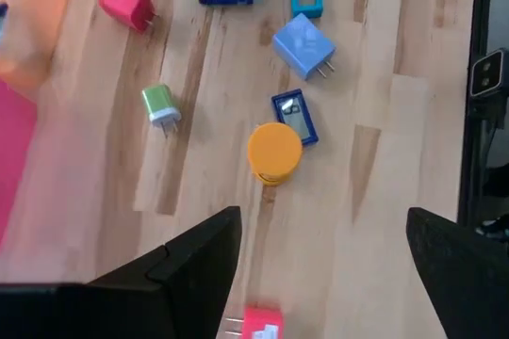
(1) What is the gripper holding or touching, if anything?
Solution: It isn't holding anything.
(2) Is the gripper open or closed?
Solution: The gripper is open.
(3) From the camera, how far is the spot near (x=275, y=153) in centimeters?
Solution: Approximately 24.3 cm.
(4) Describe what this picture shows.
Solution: A black gripper is above a wooden surface with an orange round object, a small blue device with a grey screen, and several colourful plug-like pieces with metal prongs scattered around.
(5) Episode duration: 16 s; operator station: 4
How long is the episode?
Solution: 16 s
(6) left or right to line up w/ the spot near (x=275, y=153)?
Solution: Left.
